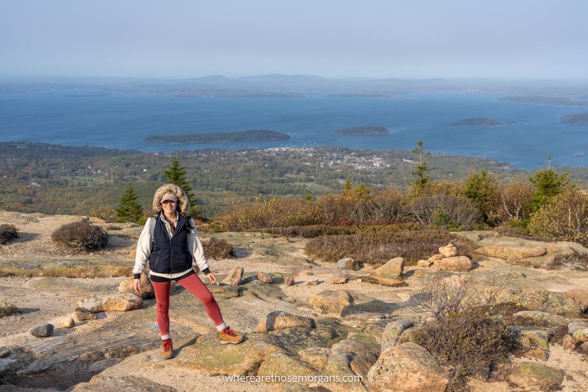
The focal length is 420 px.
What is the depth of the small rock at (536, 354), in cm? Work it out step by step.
Opposite edges: (524, 352), (548, 358)
Physical span ≈ 30.9 cm
Span in pixels = √((548 - 524)² + (358 - 352)²) = 25 px
Distance = focal length × physical span / span in pixels = 420 × 30.9 / 25 = 519.1 cm
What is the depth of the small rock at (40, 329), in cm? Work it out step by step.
Opposite edges: (29, 331), (53, 329)
Physical span ≈ 36.6 cm
Span in pixels = √((53 - 29)² + (331 - 329)²) = 24 px
Distance = focal length × physical span / span in pixels = 420 × 36.6 / 24 = 640.5 cm
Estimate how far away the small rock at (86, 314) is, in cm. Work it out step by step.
Opposite edges: (74, 317), (97, 316)
Physical span ≈ 37.8 cm
Span in pixels = √((97 - 74)² + (317 - 316)²) = 23 px
Distance = focal length × physical span / span in pixels = 420 × 37.8 / 23 = 690.3 cm
